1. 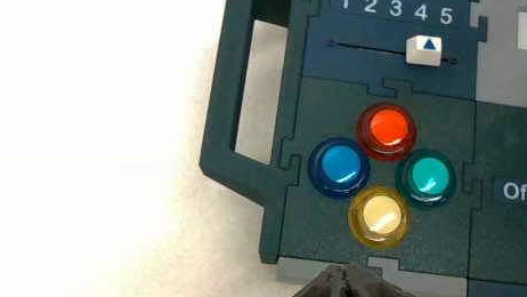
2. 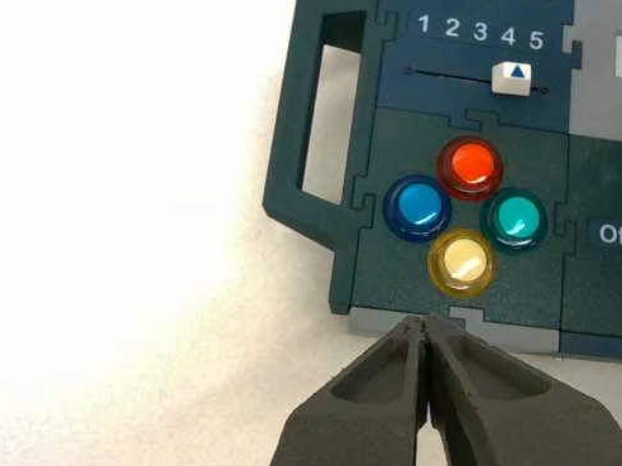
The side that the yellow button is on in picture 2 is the right.
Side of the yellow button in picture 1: right.
